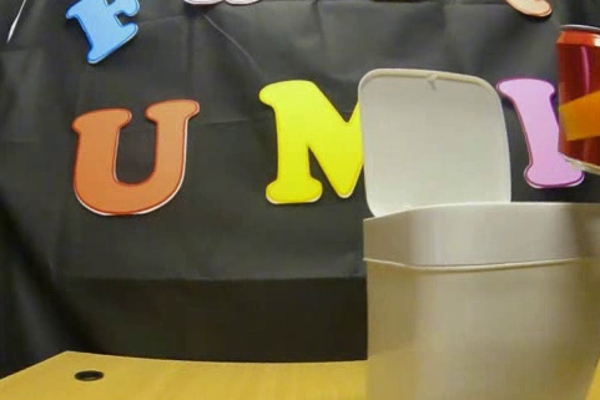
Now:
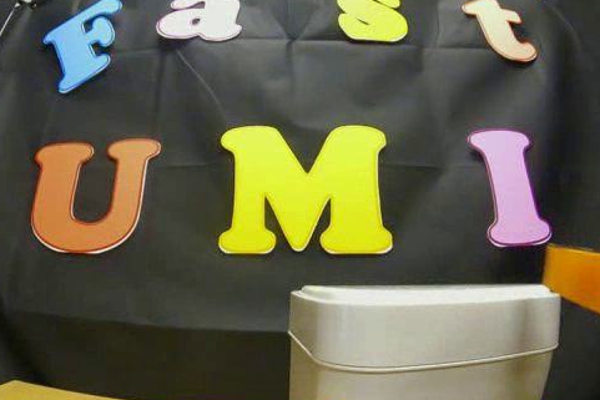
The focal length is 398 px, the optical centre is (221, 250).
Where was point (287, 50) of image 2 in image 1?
[313, 9]
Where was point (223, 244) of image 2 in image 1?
[271, 195]
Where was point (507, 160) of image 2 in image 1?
[535, 106]
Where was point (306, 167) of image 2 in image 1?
[345, 117]
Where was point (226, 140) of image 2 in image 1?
[264, 95]
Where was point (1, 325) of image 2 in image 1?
[51, 295]
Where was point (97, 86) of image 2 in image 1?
[127, 54]
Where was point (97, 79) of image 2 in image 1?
[127, 47]
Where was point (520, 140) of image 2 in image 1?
[546, 88]
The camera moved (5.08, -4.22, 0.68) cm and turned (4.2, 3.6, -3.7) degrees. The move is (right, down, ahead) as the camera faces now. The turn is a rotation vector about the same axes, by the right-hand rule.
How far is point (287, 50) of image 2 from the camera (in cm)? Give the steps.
Same point in image 1: (313, 9)
Lens distortion: too large to triangulate
Depth: about 79.1 cm
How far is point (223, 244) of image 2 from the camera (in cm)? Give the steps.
Same point in image 1: (271, 195)
Lens distortion: too large to triangulate
Depth: about 73.6 cm
